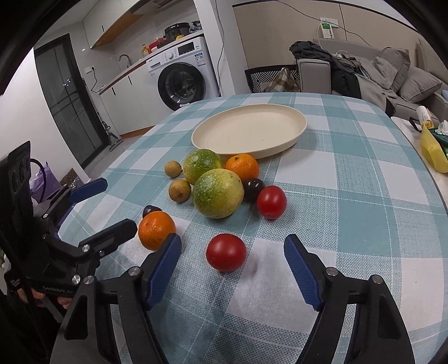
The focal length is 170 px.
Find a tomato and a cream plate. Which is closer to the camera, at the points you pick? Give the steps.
Tomato: at (226, 252), depth ≈ 12.1 cm
Cream plate: at (296, 119), depth ≈ 27.5 cm
Depths: 12.1 < 27.5
Closer to the camera: tomato
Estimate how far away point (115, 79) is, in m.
1.405
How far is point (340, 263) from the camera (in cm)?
11.5
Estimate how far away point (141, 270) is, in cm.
7.4
